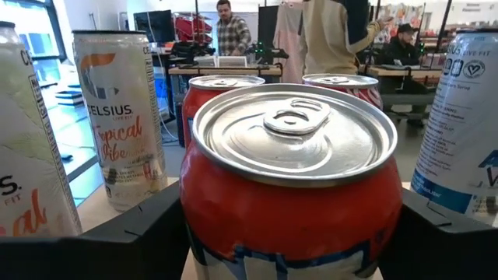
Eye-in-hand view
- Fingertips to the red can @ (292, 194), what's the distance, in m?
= 0.052
